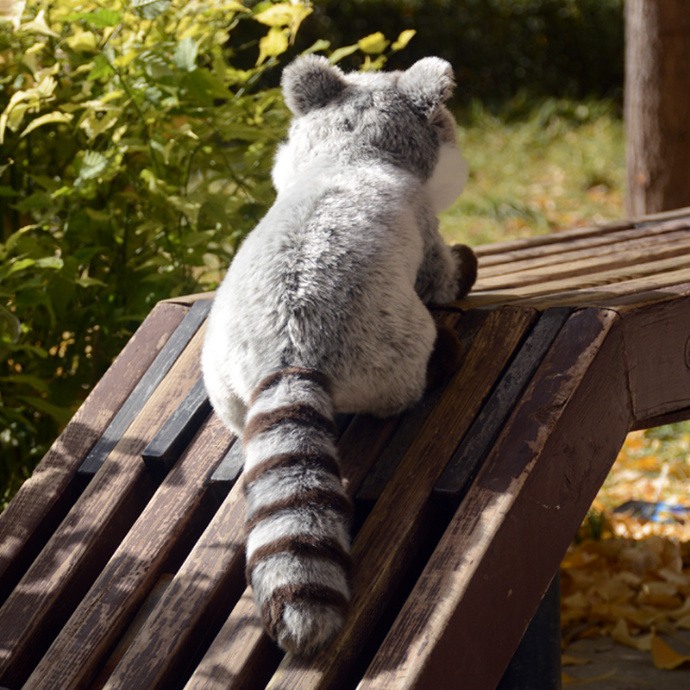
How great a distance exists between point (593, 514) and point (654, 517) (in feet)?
1.06

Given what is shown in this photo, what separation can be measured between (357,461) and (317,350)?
0.36 meters

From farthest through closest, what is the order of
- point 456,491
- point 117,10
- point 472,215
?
point 472,215
point 117,10
point 456,491

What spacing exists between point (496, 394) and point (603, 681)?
4.85 feet

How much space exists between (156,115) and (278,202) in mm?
1082

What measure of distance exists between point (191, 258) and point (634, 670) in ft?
7.36

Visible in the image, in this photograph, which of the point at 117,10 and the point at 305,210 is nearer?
the point at 305,210

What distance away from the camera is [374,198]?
1839 mm

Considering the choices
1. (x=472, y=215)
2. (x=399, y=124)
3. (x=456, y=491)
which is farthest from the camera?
(x=472, y=215)

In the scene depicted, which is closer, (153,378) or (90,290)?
(153,378)

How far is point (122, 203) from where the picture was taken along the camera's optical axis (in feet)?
9.86

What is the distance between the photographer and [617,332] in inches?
71.2

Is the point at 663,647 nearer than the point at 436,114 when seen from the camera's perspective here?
No

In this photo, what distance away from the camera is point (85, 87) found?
2723 millimetres

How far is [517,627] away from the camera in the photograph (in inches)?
62.9

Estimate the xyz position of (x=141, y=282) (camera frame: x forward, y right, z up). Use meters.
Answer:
(2.94, -0.80, 0.25)

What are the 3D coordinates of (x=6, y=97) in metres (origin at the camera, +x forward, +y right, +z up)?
(2.93, -1.32, 0.96)

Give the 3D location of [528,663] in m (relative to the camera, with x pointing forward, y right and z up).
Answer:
(2.20, 0.54, -0.93)

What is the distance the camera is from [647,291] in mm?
2064

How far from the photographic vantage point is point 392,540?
1678 millimetres

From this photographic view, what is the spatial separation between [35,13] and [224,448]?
2.01 m

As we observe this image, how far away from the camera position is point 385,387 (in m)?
1.76

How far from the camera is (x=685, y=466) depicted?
4.20m
